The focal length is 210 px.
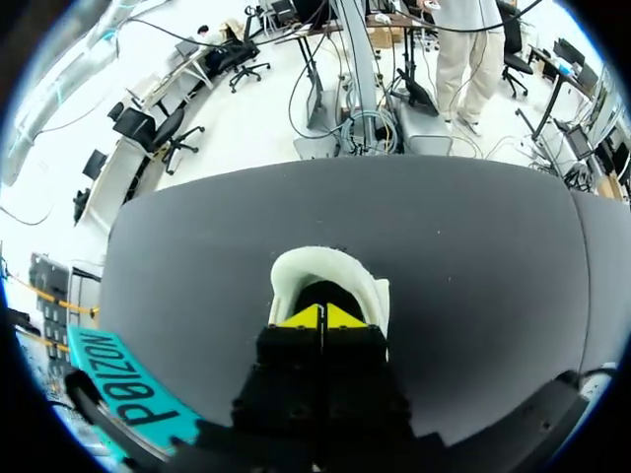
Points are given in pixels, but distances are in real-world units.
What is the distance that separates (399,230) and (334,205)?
81 millimetres

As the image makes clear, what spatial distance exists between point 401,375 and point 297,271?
0.506ft

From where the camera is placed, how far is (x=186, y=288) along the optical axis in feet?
0.856

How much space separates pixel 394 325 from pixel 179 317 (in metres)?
0.297

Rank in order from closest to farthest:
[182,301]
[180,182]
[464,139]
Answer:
[182,301] → [464,139] → [180,182]

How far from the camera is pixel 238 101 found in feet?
6.496

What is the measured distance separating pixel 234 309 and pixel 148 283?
0.237 meters

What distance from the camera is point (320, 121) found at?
0.922 meters

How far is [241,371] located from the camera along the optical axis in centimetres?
19.5

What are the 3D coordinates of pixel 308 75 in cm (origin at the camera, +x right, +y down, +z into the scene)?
(-6.7, -94.6, 98.9)

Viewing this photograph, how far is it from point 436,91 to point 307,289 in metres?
1.406

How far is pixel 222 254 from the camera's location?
0.866ft

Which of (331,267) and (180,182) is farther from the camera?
(180,182)

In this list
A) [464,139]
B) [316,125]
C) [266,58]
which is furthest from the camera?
[266,58]

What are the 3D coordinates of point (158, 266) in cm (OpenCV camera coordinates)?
(-30.1, 6.4, 29.9)

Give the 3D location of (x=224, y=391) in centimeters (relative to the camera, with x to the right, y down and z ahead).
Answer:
(-12.2, 20.5, 18.8)

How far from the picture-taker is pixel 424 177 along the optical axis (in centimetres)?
22.8

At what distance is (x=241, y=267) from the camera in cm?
24.8

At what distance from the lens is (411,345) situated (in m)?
0.166

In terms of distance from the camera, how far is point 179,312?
248 mm

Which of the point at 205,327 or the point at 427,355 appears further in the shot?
the point at 205,327

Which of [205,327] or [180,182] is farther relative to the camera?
[180,182]

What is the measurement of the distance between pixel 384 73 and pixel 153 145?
244.8 cm
